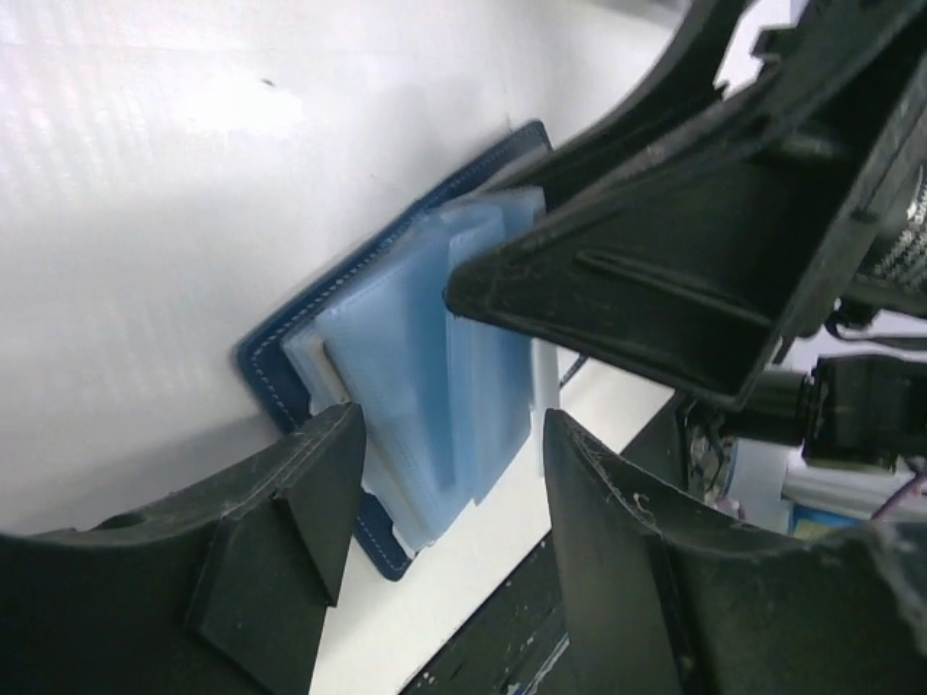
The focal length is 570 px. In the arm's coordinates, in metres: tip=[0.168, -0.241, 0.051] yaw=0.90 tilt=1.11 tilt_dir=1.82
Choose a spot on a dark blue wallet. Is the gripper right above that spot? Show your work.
Dark blue wallet: at (271, 377)
Spot straight below the gripper: (385, 402)
Gap right in the image ≈ -0.027 m
Gap up in the image ≈ 0.009 m
Image right, in the arm's axes = (cos(yaw), sin(yaw)) = (cos(0.90), sin(0.90)) = (0.622, 0.783)
Image up, in the arm's axes = (-sin(yaw), cos(yaw)) = (-0.783, 0.622)
Move = gap right * image right + gap up * image up = -0.027 * (0.622, 0.783) + 0.009 * (-0.783, 0.622) = (-0.024, -0.016) m
New position = tip + move = (0.168, -0.241) + (-0.024, -0.016) = (0.144, -0.257) m
Length of the move = sqrt((-0.024)^2 + (-0.016)^2) = 0.029 m
Lined up (within 0.02 m)? 0.029 >= 0.02, so no
